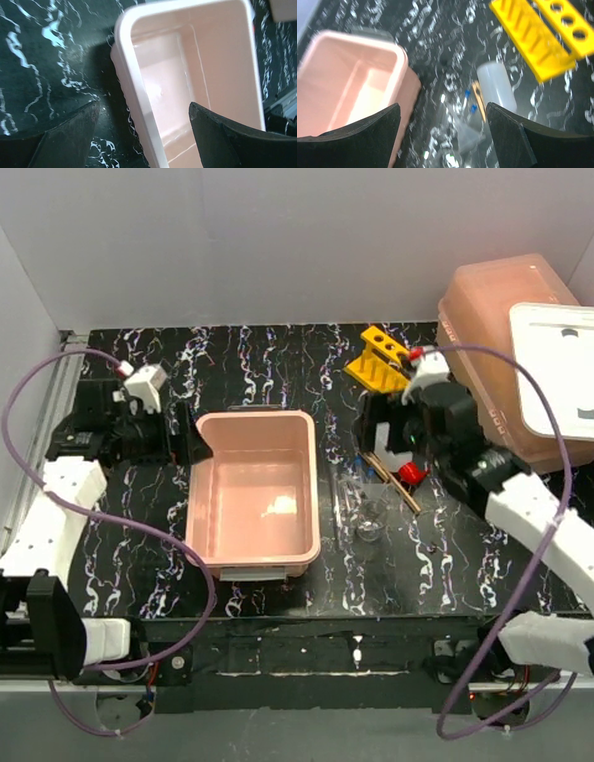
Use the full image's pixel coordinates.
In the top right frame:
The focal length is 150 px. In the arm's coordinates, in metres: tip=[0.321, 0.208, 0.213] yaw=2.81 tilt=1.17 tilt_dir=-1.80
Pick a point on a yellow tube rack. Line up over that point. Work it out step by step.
Yellow tube rack: at (542, 39)
Spot straight below the gripper: (462, 118)
Error right in the picture ≈ 0.184 m
Error up in the picture ≈ 0.164 m
Picture right, in the arm's axes = (cos(yaw), sin(yaw)) = (cos(2.81), sin(2.81)) = (-0.946, 0.326)
Picture up, in the arm's axes = (-sin(yaw), cos(yaw)) = (-0.326, -0.946)
Move = error right × picture right + error up × picture up = 0.184 × (-0.946, 0.326) + 0.164 × (-0.326, -0.946) = (-0.228, -0.095) m
Target = tip + move = (0.321, 0.208) + (-0.228, -0.095) = (0.093, 0.113) m
Distance to move = √((-0.228)² + (-0.095)²) = 0.247 m
Lined up before the move (within 0.02 m)? 0.247 ≥ 0.02, so no
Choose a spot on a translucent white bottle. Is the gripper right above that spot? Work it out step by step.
Translucent white bottle: at (497, 85)
Spot straight below the gripper: (462, 118)
Error right in the picture ≈ 0.075 m
Error up in the picture ≈ 0.055 m
Picture right, in the arm's axes = (cos(yaw), sin(yaw)) = (cos(2.81), sin(2.81)) = (-0.946, 0.326)
Picture up, in the arm's axes = (-sin(yaw), cos(yaw)) = (-0.326, -0.946)
Move = error right × picture right + error up × picture up = 0.075 × (-0.946, 0.326) + 0.055 × (-0.326, -0.946) = (-0.089, -0.028) m
Target = tip + move = (0.321, 0.208) + (-0.089, -0.028) = (0.232, 0.180) m
Distance to move = √((-0.089)² + (-0.028)²) = 0.093 m
Lined up (within 0.02 m)? 0.093 ≥ 0.02, so no
